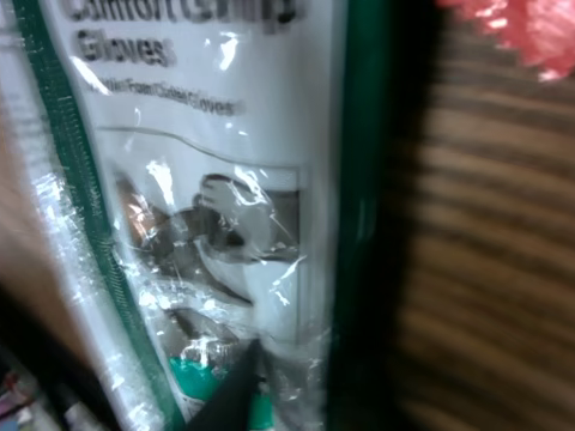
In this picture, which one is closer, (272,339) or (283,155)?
(283,155)

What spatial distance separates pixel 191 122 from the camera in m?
0.078

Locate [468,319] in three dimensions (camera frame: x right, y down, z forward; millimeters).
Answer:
(34, 19, 71)

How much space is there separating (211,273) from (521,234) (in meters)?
0.065

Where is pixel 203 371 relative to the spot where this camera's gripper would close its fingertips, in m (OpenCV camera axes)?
(-0.028, 0.011, 0.018)

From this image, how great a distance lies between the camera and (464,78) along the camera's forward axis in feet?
0.180

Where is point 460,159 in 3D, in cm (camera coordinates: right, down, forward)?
(2.7, -0.9, 6.0)

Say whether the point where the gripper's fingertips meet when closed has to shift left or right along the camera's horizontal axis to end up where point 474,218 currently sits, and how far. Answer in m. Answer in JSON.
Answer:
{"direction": "right", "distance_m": 0.027}

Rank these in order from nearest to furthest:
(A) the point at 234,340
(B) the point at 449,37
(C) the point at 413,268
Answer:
(B) the point at 449,37
(C) the point at 413,268
(A) the point at 234,340

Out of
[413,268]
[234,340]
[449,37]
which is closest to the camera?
[449,37]

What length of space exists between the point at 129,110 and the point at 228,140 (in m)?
0.029

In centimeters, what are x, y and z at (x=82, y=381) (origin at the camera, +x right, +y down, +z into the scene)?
(-14.5, 11.7, 27.9)

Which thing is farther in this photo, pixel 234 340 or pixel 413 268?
pixel 234 340

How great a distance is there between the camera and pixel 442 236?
0.221 ft

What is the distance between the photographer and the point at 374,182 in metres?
0.069

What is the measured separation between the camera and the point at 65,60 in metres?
0.093

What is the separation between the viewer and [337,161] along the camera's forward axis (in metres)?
0.066

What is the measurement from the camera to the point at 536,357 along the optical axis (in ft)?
0.216

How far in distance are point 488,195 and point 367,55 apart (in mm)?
29

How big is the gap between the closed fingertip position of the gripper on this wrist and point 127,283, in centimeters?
5.8

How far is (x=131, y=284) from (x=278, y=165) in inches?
2.78

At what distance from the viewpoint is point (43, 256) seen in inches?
8.72

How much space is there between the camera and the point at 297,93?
63 mm

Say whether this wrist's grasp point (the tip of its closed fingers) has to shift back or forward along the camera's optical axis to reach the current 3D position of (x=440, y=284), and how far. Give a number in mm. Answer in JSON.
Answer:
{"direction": "back", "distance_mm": 23}

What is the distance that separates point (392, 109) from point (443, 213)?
0.78 inches

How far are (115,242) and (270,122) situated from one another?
6.9 cm

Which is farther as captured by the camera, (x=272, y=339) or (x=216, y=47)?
(x=272, y=339)
